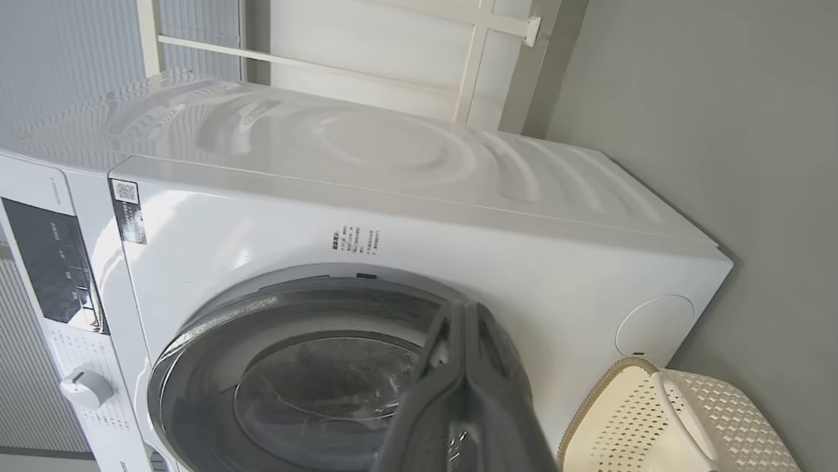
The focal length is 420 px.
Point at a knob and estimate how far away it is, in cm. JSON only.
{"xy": [85, 388], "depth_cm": 47.3}
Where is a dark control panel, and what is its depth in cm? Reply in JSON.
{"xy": [48, 260], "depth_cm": 40.2}
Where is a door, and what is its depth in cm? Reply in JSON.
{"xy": [197, 417], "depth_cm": 48.7}
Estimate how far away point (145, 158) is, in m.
0.400
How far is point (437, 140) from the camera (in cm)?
63.5
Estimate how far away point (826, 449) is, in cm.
37.7
